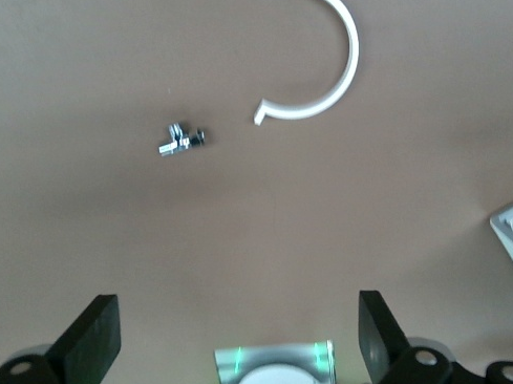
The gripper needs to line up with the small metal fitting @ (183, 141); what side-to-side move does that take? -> Close to 9.8 cm left.
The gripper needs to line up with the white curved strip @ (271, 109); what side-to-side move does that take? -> Close to 1.5 cm right.
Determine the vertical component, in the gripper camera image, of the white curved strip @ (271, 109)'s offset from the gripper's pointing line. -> Around 8.0 cm up, I think.
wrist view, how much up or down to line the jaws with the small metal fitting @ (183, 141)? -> Target offset 4.0 cm up.
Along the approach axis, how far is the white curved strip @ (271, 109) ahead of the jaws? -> 35.8 cm along the approach axis.
